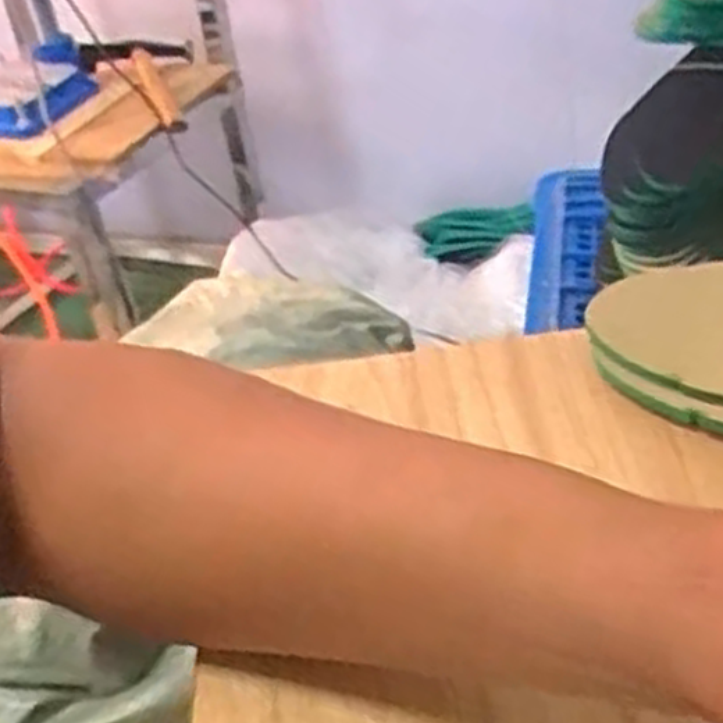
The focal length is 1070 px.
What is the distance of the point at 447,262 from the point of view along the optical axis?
1682 mm

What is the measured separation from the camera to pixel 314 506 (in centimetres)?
24.6

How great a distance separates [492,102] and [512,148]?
85 millimetres

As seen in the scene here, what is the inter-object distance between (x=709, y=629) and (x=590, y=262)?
0.78 m

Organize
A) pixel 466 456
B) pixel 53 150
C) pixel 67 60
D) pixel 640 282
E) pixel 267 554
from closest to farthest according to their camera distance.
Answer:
pixel 466 456 → pixel 267 554 → pixel 640 282 → pixel 53 150 → pixel 67 60

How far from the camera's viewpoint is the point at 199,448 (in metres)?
0.28

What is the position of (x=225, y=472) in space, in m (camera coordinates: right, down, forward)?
(-0.032, 0.027, 0.267)

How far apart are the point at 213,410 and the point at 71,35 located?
4.387 feet

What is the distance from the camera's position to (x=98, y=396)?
0.30 m

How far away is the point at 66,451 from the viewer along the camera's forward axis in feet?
0.97

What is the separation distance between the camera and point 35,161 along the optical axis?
1348 millimetres

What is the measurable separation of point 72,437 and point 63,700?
0.80 meters

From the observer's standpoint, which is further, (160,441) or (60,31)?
(60,31)

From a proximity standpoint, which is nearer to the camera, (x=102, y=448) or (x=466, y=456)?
(x=466, y=456)

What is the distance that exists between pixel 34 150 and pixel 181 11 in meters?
0.35

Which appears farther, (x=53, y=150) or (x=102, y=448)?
(x=53, y=150)

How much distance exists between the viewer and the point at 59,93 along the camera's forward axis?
150.0 centimetres

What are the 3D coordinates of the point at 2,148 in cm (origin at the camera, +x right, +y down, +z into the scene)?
(-41.3, -24.5, 135.8)

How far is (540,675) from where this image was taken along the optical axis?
214 mm

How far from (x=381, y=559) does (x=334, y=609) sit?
2.2 centimetres

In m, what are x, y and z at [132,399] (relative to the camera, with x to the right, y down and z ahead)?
(-0.059, 0.011, 0.295)

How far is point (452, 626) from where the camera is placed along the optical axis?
21.9 centimetres

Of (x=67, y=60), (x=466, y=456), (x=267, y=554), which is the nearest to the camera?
(x=466, y=456)
